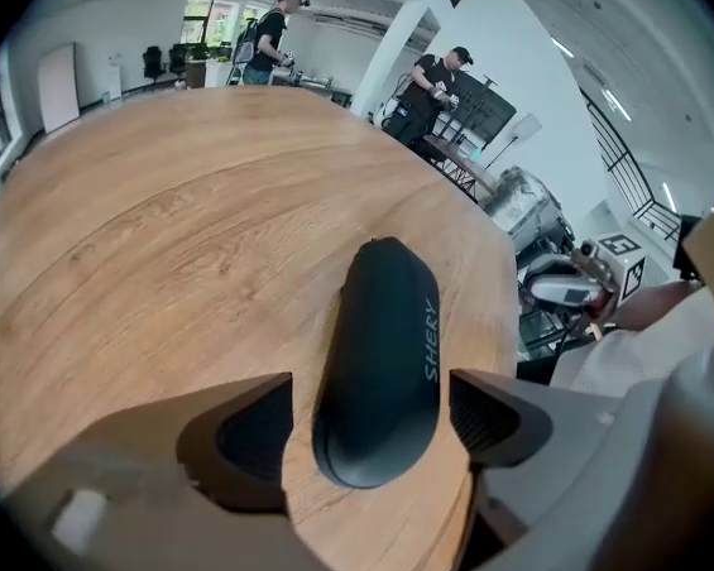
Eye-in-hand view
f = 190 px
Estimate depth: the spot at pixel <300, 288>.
15.5 cm.

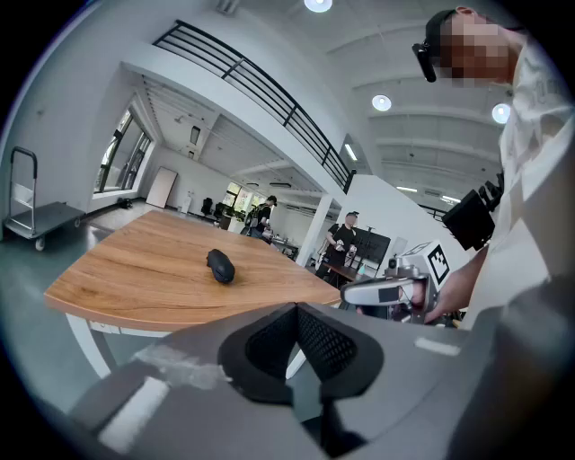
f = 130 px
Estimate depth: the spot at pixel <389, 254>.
254.1 cm.

